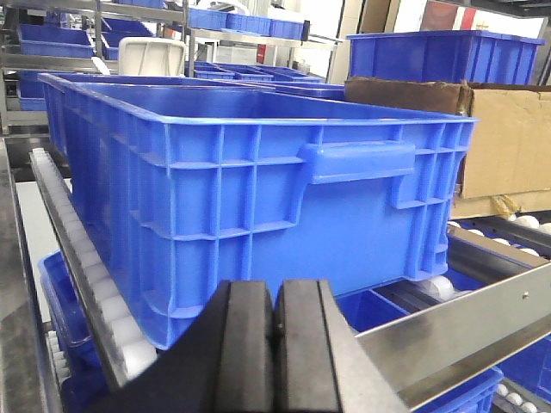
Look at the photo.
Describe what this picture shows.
A large blue bin sits on a metal roller track in front of a dark two-part gripper, with a brown box and more blue bins on racks behind it.
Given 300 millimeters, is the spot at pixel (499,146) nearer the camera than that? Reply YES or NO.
NO
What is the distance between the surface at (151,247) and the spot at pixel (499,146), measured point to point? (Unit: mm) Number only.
537
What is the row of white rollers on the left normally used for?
The rollers are normally used to let boxes or bins slide along easily.
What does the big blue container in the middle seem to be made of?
It seems to be made of plastic.
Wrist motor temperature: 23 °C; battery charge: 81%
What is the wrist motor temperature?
The wrist motor temperature is 23 °C.
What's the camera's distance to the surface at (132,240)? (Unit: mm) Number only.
325
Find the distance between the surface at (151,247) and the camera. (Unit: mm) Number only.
302
